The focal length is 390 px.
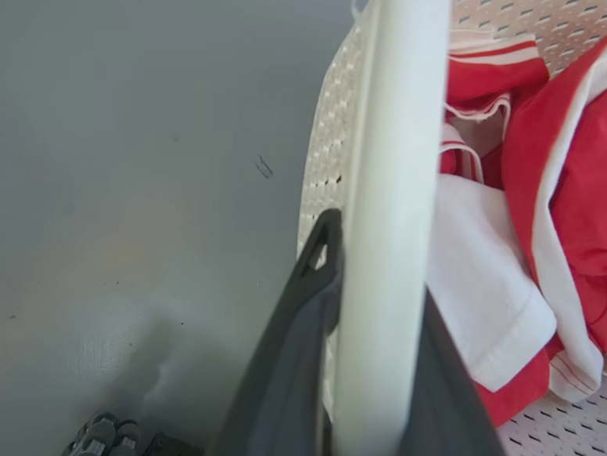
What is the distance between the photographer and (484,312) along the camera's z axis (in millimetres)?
164

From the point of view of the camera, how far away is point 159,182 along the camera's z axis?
0.23 m

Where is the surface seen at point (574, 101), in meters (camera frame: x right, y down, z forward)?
(0.111, -0.052, 0.142)

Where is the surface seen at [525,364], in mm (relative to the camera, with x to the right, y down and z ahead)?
(103, 64, 171)

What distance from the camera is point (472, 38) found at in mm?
176

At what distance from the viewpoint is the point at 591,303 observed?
17.5cm

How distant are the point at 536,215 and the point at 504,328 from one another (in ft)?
0.17

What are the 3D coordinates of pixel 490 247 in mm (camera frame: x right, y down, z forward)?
(82, 9, 161)

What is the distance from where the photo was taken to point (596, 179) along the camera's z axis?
5.64 inches

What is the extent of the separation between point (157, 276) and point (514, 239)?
20.0 cm

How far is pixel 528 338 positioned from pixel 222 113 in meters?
0.21

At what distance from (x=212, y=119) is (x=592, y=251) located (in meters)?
0.21

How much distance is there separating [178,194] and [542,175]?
19.5 centimetres

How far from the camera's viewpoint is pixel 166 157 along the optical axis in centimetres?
23.2

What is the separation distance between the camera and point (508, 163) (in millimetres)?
167

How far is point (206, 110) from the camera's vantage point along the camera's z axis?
0.776ft

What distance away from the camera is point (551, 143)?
0.15 m

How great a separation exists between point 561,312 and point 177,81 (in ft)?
0.80
